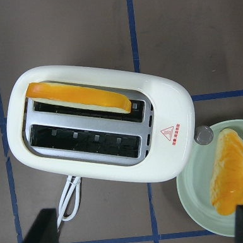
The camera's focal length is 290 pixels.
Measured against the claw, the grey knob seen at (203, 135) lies right.
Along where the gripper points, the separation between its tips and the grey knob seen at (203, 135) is 20 cm.
